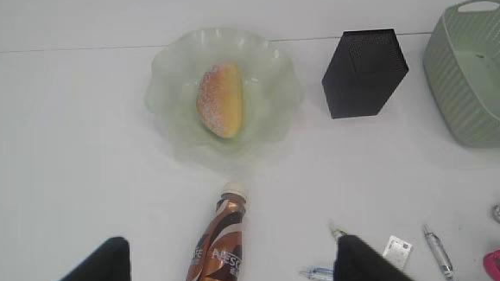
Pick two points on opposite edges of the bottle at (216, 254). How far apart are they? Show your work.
True span ≈ 5.6 cm
Edges: (195, 248), (241, 262)
Apparent span = √((241 − 195)² + (262 − 248)²) = 48 px
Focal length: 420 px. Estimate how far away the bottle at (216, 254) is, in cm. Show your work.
Distance = focal length × true span / apparent span = 420 × 5.6 / 48 = 49.0 cm
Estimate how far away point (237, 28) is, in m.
0.641
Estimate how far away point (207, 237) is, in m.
0.499
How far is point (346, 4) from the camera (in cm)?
74.7
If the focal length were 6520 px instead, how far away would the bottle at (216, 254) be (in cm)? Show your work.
Distance = focal length × true span / apparent span = 6520 × 5.6 / 48 = 760.7 cm
